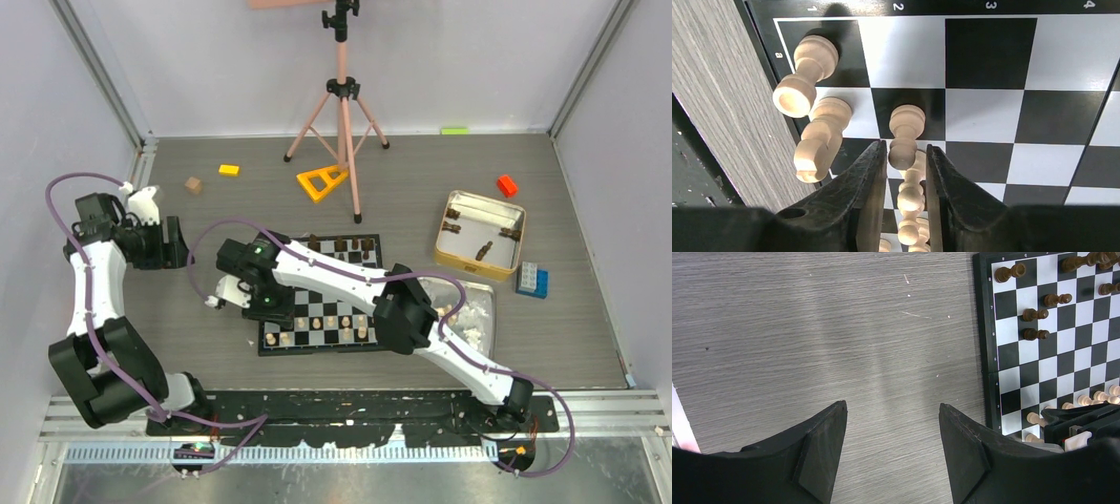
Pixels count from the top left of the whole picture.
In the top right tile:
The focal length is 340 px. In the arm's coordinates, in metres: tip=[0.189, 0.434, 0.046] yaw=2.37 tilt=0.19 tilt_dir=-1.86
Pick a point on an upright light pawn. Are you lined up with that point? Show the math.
Upright light pawn: pixel (905, 127)
Spot straight below the gripper: (903, 148)
Offset right in the picture ≈ 0.000 m
Offset up in the picture ≈ 0.008 m
Picture right, in the arm's axes = (cos(yaw), sin(yaw)) = (cos(2.37), sin(2.37)) = (-0.717, 0.697)
Picture up, in the arm's axes = (-sin(yaw), cos(yaw)) = (-0.697, -0.717)
Move = offset right × picture right + offset up × picture up = 0.000 × (-0.717, 0.697) + 0.008 × (-0.697, -0.717) = (-0.006, -0.006) m
Goal = tip + move = (0.189, 0.434) + (-0.006, -0.006) = (0.183, 0.428) m
Distance to move = √((-0.006)² + (-0.006)²) = 0.008 m
Lined up (within 0.02 m)? 0.008 < 0.02, so yes
